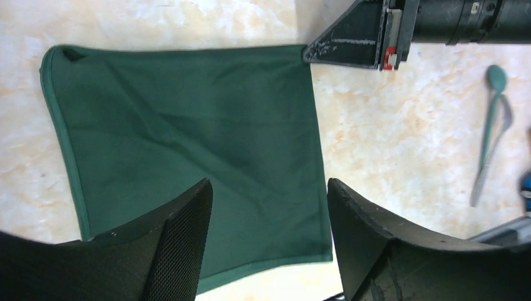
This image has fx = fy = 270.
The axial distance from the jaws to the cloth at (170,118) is 10.6 centimeters.
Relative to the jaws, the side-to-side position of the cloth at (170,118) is 9.4 centimeters to the left.
